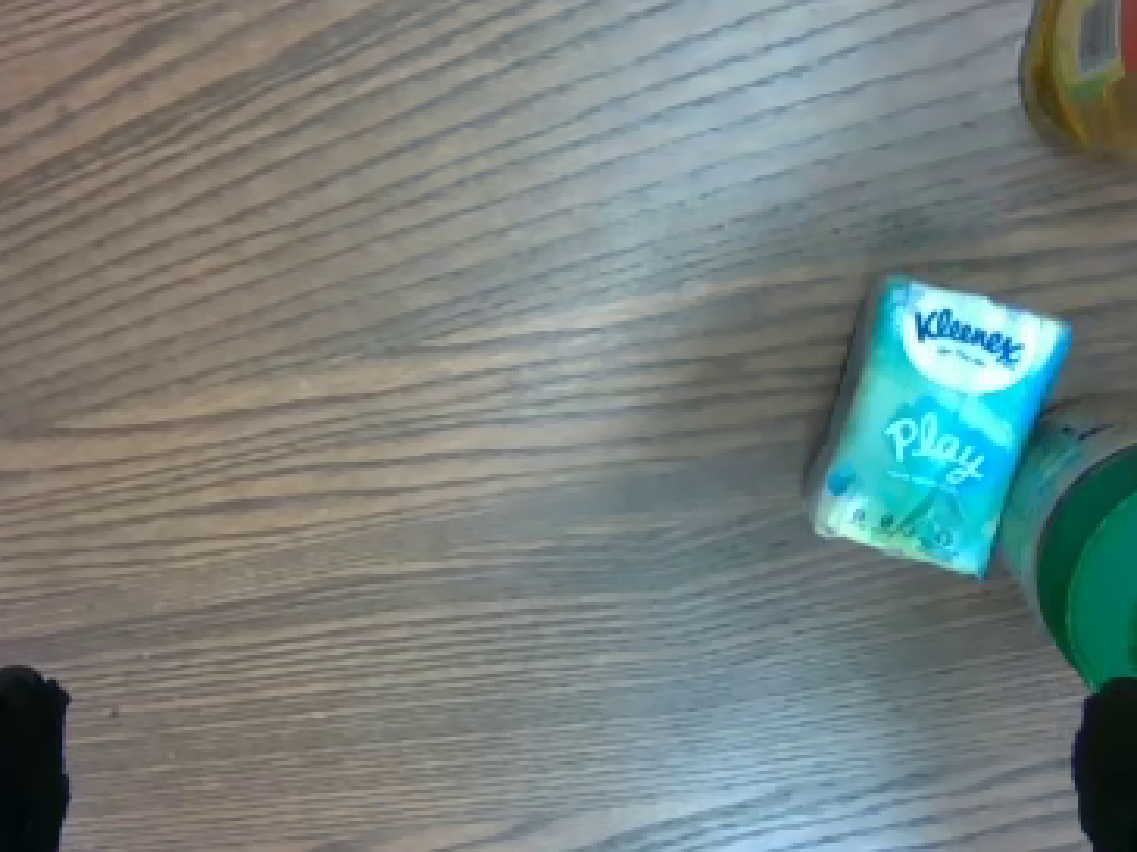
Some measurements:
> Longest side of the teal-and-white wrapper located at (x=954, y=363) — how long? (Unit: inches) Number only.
2.8
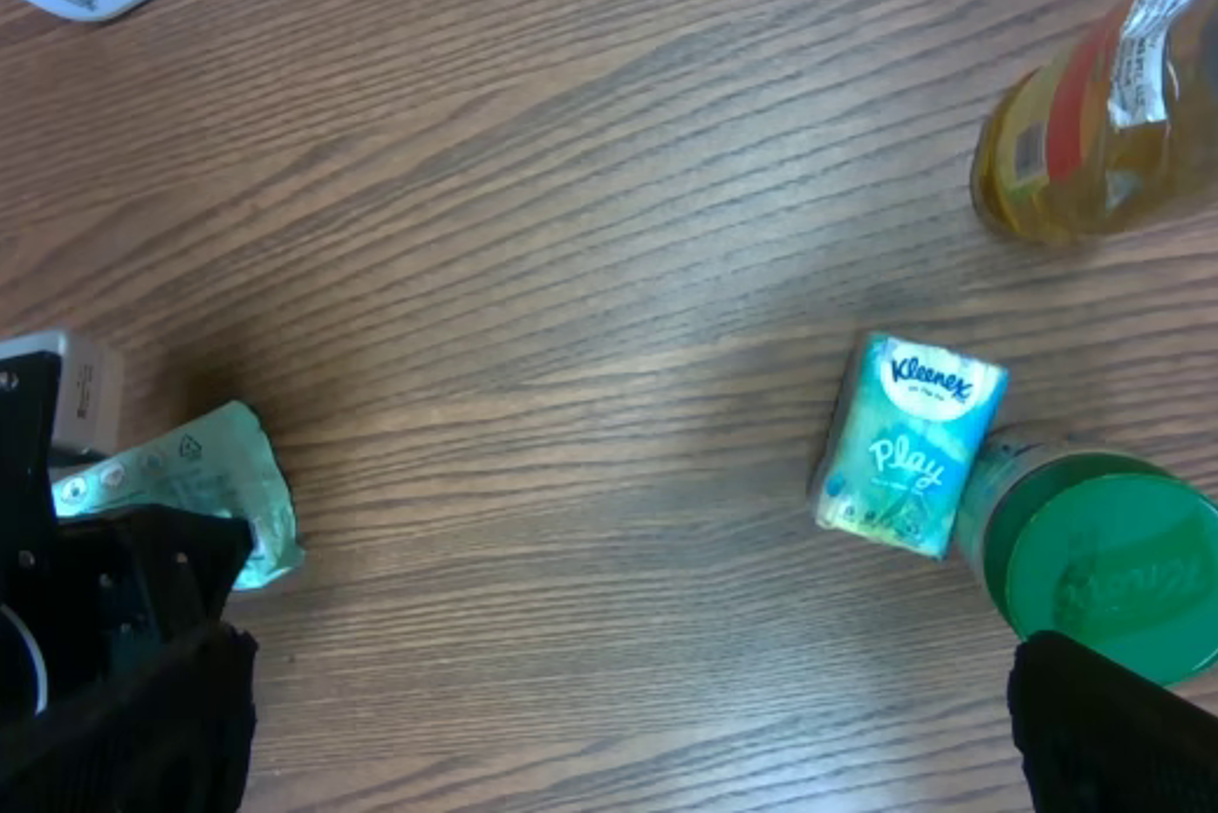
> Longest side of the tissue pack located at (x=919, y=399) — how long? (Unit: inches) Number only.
2.9
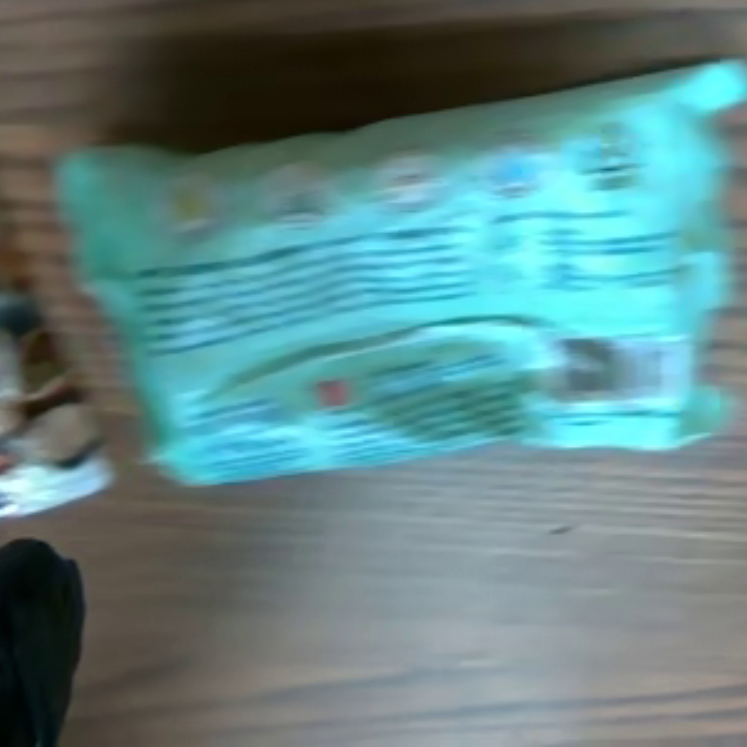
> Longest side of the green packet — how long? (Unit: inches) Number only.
4.7
